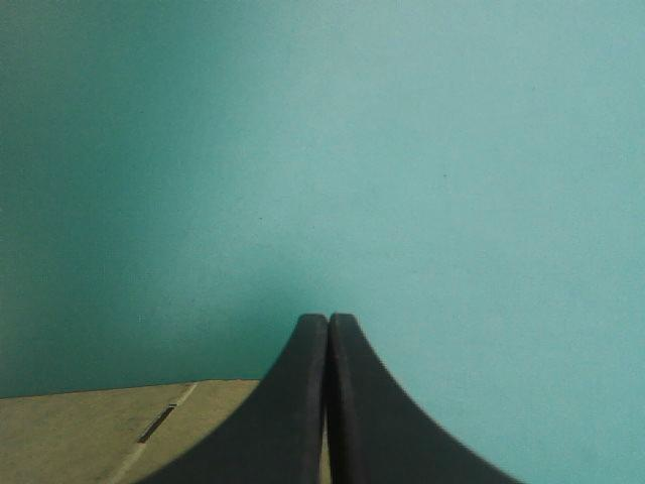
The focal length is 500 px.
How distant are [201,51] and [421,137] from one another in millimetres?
150

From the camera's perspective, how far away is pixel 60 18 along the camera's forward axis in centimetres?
31.1

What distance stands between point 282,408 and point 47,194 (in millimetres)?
274

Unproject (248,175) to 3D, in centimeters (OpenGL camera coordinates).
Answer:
(-4.5, 2.7, -30.9)

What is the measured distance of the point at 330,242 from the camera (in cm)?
30.8

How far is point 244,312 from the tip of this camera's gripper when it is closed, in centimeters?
18.5

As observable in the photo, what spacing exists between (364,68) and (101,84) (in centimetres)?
16.4

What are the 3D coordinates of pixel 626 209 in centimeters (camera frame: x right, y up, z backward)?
(19.4, 0.6, -32.0)

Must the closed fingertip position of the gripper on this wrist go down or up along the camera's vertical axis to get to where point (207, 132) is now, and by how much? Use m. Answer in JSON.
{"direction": "up", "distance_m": 0.086}

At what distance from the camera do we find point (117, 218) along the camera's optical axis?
0.300m

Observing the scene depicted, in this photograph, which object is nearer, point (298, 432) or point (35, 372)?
point (298, 432)

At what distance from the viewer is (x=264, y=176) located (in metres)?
0.310

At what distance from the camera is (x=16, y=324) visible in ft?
0.948

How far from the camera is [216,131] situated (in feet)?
1.018

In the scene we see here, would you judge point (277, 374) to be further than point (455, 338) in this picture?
No

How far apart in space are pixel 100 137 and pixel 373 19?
7.38 inches

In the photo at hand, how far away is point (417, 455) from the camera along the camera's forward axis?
66 millimetres

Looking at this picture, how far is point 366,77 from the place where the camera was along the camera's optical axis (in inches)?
12.63

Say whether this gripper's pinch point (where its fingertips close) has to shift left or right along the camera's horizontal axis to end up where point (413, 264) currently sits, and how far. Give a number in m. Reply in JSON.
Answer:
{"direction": "right", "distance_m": 0.056}

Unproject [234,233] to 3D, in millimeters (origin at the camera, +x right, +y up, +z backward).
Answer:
(-53, -9, -304)

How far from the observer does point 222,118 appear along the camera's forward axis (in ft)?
1.022

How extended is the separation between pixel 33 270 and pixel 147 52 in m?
0.148

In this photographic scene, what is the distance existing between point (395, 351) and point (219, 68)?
0.207 meters

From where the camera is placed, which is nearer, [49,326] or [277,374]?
[277,374]

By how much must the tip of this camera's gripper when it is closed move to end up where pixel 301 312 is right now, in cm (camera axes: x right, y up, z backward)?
(-1.3, -2.5, -18.0)
